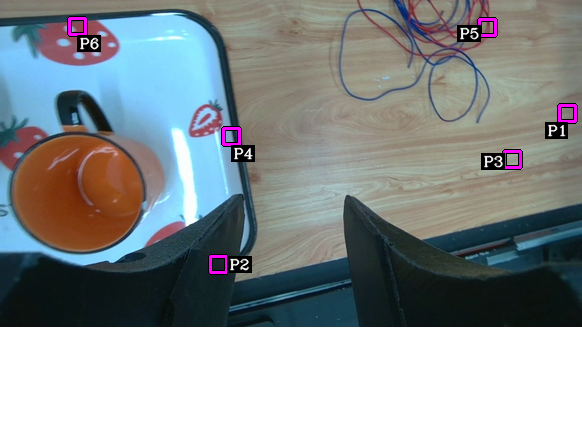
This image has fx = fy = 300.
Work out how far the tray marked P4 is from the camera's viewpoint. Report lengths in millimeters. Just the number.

311

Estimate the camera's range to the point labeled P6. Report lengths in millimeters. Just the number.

267

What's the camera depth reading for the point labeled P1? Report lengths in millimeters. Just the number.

427

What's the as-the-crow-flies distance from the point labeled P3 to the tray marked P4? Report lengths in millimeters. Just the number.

387

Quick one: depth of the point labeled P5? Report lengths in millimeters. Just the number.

383

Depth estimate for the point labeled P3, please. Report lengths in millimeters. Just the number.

411

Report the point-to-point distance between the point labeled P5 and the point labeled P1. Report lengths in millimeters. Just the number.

184

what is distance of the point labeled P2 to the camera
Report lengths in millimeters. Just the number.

97

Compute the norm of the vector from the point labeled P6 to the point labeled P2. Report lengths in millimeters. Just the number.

291

